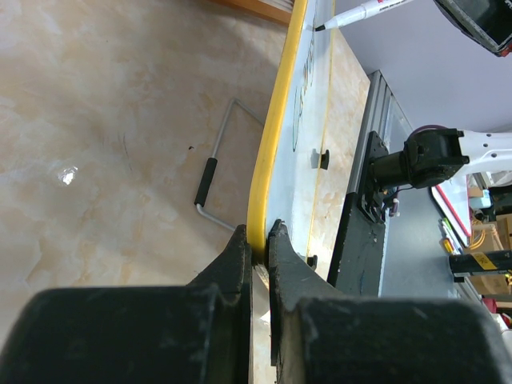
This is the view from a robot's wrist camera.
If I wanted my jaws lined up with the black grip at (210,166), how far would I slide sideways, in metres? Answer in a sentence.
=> The lateral shift required before the jaws line up with the black grip at (210,166) is 0.053 metres left.
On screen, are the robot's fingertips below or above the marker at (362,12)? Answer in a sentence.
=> The robot's fingertips appear below the marker at (362,12) in the frame.
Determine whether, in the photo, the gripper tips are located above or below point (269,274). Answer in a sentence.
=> The gripper tips appear above point (269,274) in the photo.
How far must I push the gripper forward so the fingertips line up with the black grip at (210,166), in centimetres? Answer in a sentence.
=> To be level with the black grip at (210,166), the gripper must still advance 14.4 centimetres.
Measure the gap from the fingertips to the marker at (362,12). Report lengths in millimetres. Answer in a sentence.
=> The marker at (362,12) is located 176 millimetres from the end effector's fingertips.
